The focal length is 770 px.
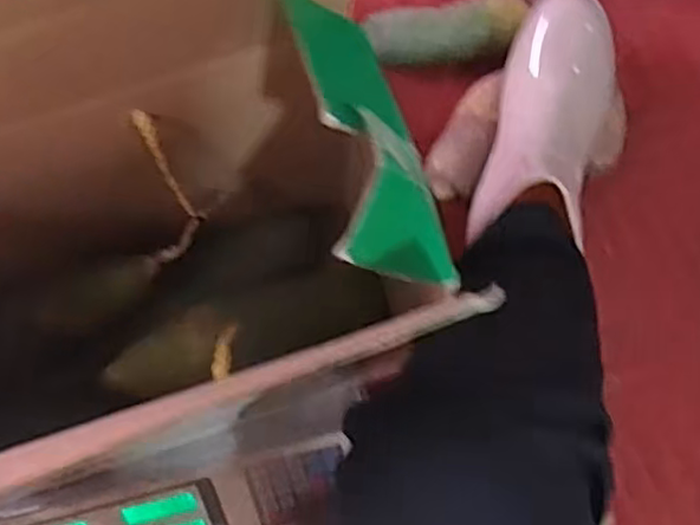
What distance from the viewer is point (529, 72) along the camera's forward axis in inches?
24.91

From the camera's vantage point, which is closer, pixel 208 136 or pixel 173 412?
pixel 208 136

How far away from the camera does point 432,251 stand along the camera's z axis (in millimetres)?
328

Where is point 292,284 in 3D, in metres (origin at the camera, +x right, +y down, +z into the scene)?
(-0.043, 0.017, 0.587)

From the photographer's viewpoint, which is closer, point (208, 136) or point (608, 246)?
point (208, 136)

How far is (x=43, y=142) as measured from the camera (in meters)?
0.384

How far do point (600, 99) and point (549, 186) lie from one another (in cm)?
19.0

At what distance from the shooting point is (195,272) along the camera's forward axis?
1.850 feet

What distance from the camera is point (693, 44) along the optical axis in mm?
746

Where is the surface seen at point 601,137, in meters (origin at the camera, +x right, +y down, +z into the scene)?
(0.220, -0.109, 0.671)

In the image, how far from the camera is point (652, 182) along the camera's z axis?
71.5 centimetres

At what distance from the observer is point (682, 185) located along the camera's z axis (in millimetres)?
716

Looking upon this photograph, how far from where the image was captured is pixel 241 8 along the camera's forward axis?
32.7 centimetres

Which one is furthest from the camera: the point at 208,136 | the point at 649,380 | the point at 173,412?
the point at 649,380

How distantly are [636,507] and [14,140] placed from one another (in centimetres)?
58.3

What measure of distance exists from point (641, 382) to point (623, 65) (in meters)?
0.308

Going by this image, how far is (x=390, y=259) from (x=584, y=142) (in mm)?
391

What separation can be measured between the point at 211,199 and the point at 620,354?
1.365 ft

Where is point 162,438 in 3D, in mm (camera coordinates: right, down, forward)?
(-136, 128, 558)

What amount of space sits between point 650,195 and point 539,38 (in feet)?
0.638

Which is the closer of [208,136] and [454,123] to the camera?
[208,136]

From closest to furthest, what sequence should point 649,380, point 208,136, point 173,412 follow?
point 208,136 < point 173,412 < point 649,380

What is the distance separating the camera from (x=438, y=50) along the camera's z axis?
732 millimetres
